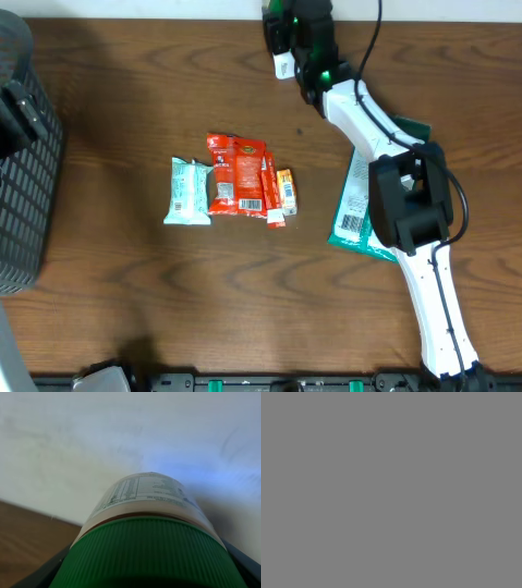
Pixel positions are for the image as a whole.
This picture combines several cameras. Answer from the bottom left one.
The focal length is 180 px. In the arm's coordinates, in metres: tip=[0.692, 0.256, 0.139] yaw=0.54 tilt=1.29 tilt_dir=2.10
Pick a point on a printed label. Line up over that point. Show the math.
Printed label: pixel (143, 493)
Where the gripper would land: (141, 554)
Error right in the picture ≈ 0.000 m
Error up in the picture ≈ 0.015 m
Picture right, in the arm's axes = (cos(yaw), sin(yaw)) = (cos(0.54), sin(0.54)) = (0.858, 0.514)
Picture up, in the arm's axes = (-sin(yaw), cos(yaw)) = (-0.514, 0.858)
Move = error right * picture right + error up * picture up = 0.000 * (0.858, 0.514) + 0.015 * (-0.514, 0.858) = (-0.008, 0.013) m
Target = tip + move = (0.692, 0.256) + (-0.008, 0.013) = (0.684, 0.269) m
Distance to move = sqrt((-0.008)^2 + 0.013^2) = 0.015 m
Already lined up (within 0.02 m)? 0.015 < 0.02, so yes
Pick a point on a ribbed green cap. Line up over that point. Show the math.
Ribbed green cap: pixel (146, 550)
Where the gripper would land: (141, 554)
Error right in the picture ≈ 0.001 m
Error up in the picture ≈ -0.020 m, after correcting for the viewing angle (in raw pixels, the point is above the landing spot)
Picture right, in the arm's axes = (cos(yaw), sin(yaw)) = (cos(0.54), sin(0.54)) = (0.858, 0.514)
Picture up, in the arm's axes = (-sin(yaw), cos(yaw)) = (-0.514, 0.858)
Move = error right * picture right + error up * picture up = 0.001 * (0.858, 0.514) + (-0.020) * (-0.514, 0.858) = (0.011, -0.017) m
Target = tip + move = (0.692, 0.256) + (0.011, -0.017) = (0.703, 0.239) m
Distance to move = sqrt(0.011^2 + (-0.017)^2) = 0.02025 m
Already lined up (within 0.02 m)? 0.02025 >= 0.02, so no
